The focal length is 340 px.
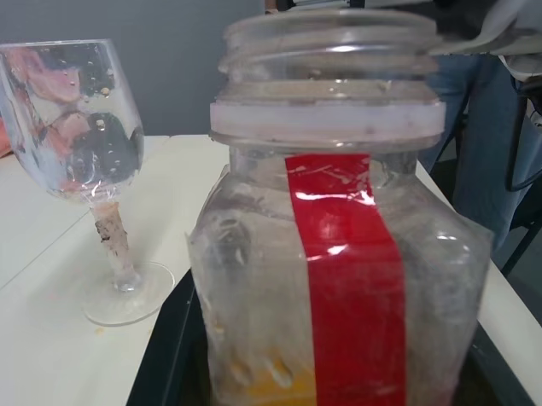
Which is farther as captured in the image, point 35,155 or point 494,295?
point 494,295

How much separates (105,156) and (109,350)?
0.126 meters

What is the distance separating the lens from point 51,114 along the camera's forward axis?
173 millimetres

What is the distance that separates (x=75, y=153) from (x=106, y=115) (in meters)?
0.027

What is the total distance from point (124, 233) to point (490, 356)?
0.224m

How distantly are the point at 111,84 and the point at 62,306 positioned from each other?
0.174 metres

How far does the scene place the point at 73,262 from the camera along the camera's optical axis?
11.78 inches

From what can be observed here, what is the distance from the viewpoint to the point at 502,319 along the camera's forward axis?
249 millimetres

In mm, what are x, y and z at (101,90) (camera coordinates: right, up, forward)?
(-92, 61, 181)

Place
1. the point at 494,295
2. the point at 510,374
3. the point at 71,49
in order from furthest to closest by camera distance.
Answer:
the point at 494,295, the point at 71,49, the point at 510,374

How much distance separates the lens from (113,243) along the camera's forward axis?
0.749 feet

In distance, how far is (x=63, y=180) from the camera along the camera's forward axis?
190 millimetres

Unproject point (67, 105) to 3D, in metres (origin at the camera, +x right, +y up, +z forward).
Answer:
(-0.106, 0.051, 0.174)

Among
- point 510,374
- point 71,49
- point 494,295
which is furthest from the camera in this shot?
point 494,295

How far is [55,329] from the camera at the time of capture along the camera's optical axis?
0.233 metres

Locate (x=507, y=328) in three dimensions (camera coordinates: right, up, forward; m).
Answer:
(0.173, -0.092, 0.243)

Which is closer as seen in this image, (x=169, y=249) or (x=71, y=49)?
(x=71, y=49)

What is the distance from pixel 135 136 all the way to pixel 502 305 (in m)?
0.296

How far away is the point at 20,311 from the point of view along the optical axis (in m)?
0.248

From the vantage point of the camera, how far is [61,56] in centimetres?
16.6

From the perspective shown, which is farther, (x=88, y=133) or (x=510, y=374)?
(x=88, y=133)

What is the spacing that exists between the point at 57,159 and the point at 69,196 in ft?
0.081

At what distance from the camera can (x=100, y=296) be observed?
25.6 cm
